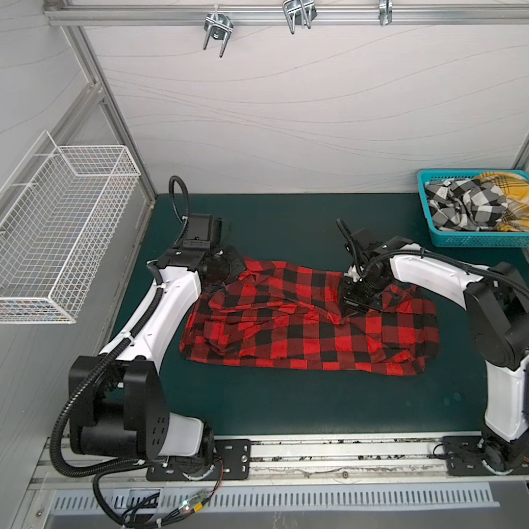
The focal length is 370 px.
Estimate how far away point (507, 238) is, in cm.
104.7
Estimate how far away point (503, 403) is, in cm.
61.2
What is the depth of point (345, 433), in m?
0.788
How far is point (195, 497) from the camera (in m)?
0.696
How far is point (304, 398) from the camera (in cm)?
82.9
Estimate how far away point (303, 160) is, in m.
1.159
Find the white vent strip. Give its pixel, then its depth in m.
(142, 504), 0.719 m
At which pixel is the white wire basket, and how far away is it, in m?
(35, 253), 0.697 m
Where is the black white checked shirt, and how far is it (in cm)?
(456, 204), 111.6 cm
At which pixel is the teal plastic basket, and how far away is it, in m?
(484, 208), 1.061 m
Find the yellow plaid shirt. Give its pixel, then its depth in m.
(524, 210), 1.053 m
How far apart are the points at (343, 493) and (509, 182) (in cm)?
91.3
